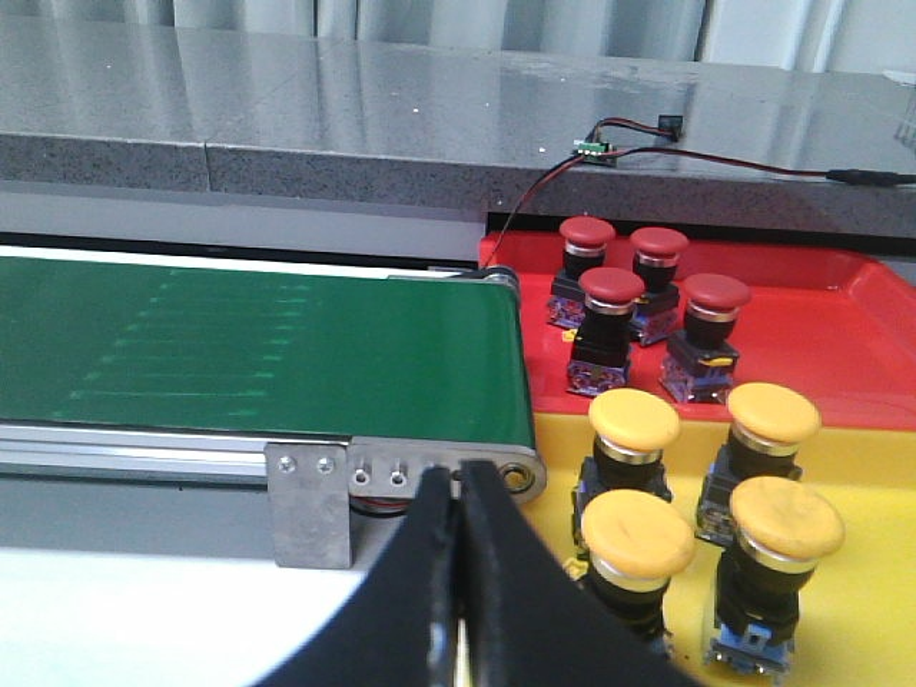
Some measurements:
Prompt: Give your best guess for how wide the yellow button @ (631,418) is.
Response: approximately 0.037 m

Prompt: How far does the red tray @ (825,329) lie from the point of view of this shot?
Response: approximately 0.535 m

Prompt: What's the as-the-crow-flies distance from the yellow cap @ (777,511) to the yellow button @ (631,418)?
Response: approximately 0.065 m

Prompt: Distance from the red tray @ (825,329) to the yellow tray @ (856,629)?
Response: approximately 0.287 m

